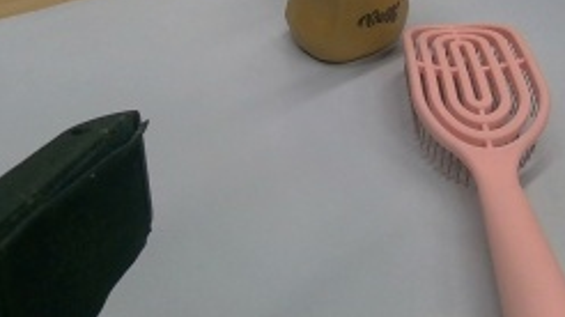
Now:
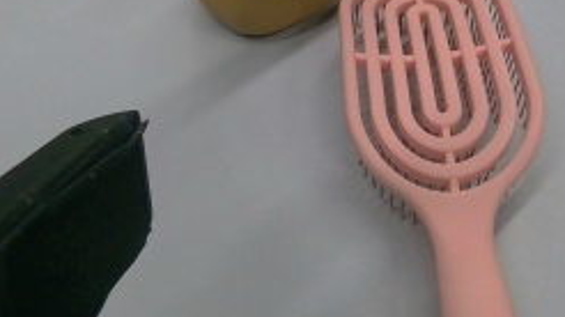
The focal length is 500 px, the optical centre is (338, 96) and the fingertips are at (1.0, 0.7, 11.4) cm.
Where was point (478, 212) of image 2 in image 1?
[508, 163]
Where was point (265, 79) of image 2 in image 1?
[338, 91]
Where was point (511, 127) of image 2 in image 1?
[527, 113]
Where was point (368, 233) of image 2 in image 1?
[423, 186]
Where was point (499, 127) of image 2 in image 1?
[518, 112]
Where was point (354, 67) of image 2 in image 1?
[417, 70]
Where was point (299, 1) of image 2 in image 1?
[369, 37]
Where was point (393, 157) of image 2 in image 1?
[447, 124]
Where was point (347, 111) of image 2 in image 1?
[414, 96]
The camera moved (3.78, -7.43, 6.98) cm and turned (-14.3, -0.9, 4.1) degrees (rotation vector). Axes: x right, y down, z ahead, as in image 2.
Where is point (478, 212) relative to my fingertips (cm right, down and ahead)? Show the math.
In image 1: (508, 163)
Lens distortion: small
Corrected for the turn = (508, 163) rotated by (14.3, 0.9, -4.1) degrees = (517, 25)
Parallax in y = 25 - 212 = -187 px
Pixels from centre = 25 - 96 = -71 px
Depth = (focal length · move down - pixels from centre · move ahead) / parallax = (500 · (-7.43) - (-71) · 6.98) / (-187) = (-3715 - (-495.58)) / (-187) = -3219.42 / (-187) = 17.2 cm
Right of the camera = (x - centre x) · depth / focal length = (478 - 338) · 17.2 / 500 = 4.8 cm
Down from the camera = (y - centre y) · depth / focal length = (212 - 96) · 17.2 / 500 = 4.0 cm
From the fingertips = (right, down, depth) - fingertips = (4.8, 4.0, 17.2) - (1.0, 0.7, 11.4) = (3.8, 3.3, 5.8) cm
Would the fingertips close on that exact spot? no
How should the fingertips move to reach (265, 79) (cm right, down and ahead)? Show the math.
In image 1: (338, 91)
Lens distortion: small
Corrected for the turn = (338, 91) rotated by (14.3, 0.9, -4.1) degrees = (341, -37)
Parallax in y = -37 - 79 = -116 px
Pixels from centre = -37 - 96 = -133 px
Depth = (focal length · move down - pixels from centre · move ahead) / parallax = (500 · (-7.43) - (-133) · 6.98) / (-116) = (-3715 - (-928.34)) / (-116) = -2786.66 / (-116) = 24.0 cm
Right of the camera = (x - centre x) · depth / focal length = (265 - 338) · 24.0 / 500 = -3.5 cm
Down from the camera = (y - centre y) · depth / focal length = (79 - 96) · 24.0 / 500 = -0.8 cm
From the fingertips = (right, down, depth) - fingertips = (-3.5, -0.8, 24.0) - (1.0, 0.7, 11.4) = (-4.5, -1.5, 12.6) cm
Would the fingertips close on that exact spot? no
